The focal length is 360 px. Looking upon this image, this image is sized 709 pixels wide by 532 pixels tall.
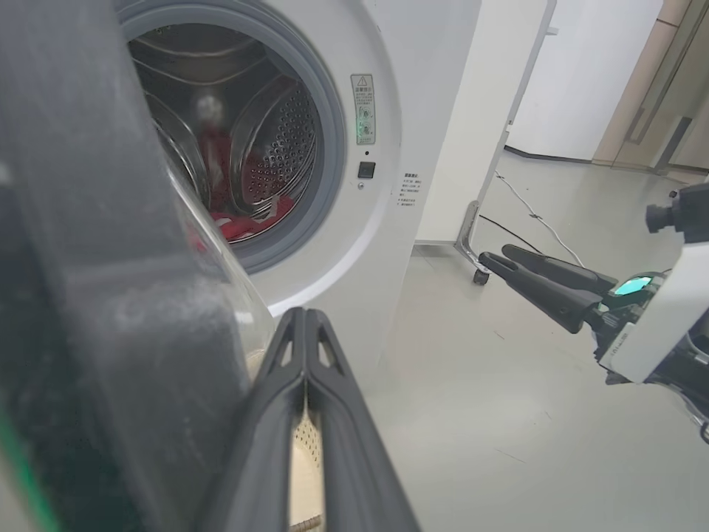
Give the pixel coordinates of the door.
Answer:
(60, 258)

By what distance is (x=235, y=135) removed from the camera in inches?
26.37

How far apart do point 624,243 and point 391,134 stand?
1.810 metres

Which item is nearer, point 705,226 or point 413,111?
point 705,226

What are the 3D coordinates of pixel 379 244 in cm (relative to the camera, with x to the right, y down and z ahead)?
(3.5, -2.8, 51.3)

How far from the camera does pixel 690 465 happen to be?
0.739 meters

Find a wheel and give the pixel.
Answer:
(477, 273)

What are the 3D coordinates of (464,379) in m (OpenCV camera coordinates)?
(0.238, 0.250, 0.820)

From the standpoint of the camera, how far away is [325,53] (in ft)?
1.213

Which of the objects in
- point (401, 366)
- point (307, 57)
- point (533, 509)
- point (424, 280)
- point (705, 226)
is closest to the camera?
point (705, 226)

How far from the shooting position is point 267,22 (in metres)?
0.332

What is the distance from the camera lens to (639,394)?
35.00 inches

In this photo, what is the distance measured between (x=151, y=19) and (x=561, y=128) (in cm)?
330.8

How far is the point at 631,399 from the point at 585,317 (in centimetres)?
86.0

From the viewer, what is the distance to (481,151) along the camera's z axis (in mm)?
1132

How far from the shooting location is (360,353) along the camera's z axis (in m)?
0.633

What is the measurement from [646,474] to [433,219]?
811 mm

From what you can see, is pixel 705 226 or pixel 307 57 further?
pixel 307 57

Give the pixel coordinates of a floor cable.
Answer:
(533, 213)

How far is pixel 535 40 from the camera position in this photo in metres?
0.964
